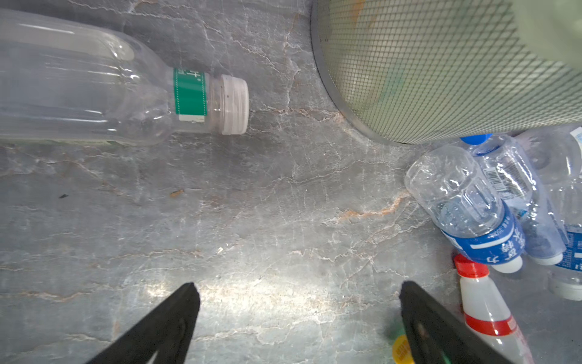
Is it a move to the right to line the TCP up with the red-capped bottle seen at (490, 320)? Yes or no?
Yes
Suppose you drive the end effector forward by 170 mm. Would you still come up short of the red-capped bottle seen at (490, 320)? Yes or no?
No
